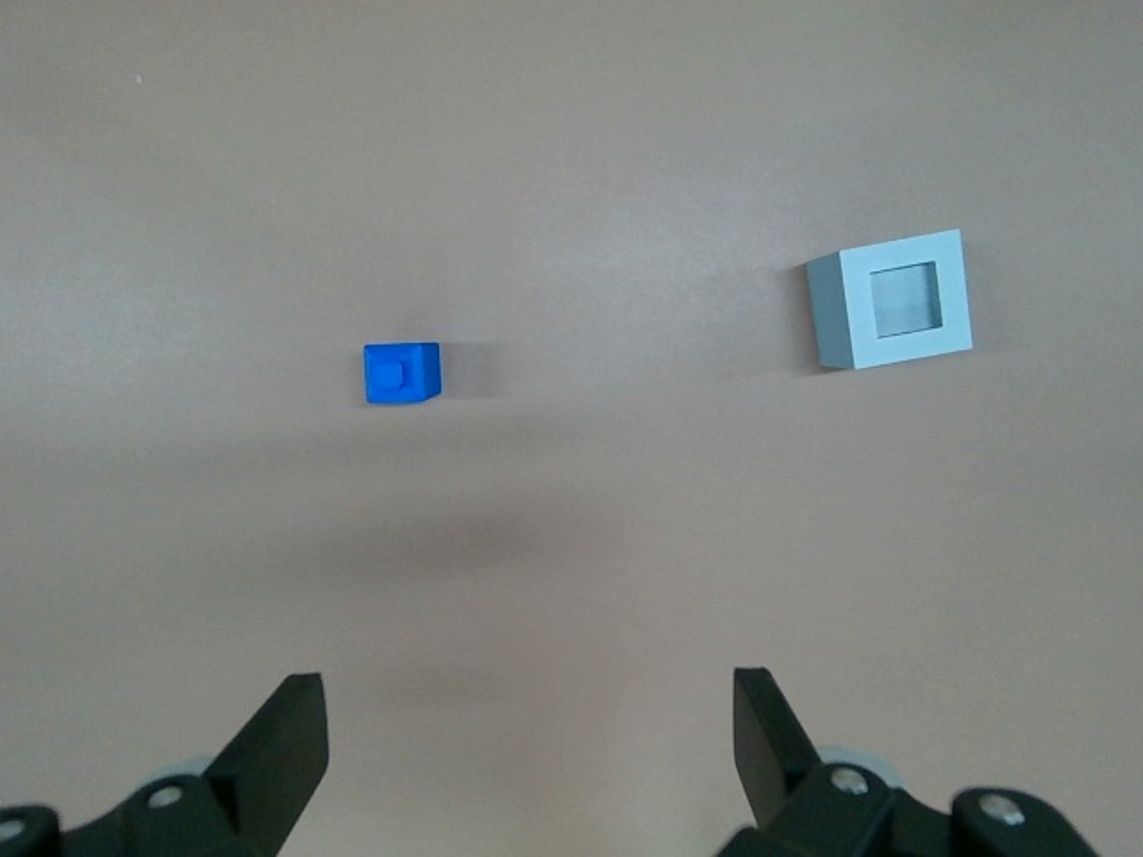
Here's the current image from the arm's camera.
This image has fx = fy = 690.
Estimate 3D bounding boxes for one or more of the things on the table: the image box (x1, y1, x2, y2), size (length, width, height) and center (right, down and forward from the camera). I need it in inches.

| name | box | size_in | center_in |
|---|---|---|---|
| light blue square block | [807, 230, 972, 368] | [3.9, 3.5, 3.2] | [9.7, -3.9, 21.6] |
| small blue block | [364, 343, 441, 405] | [1.8, 1.8, 3.0] | [-5.3, -1.8, 22.2] |

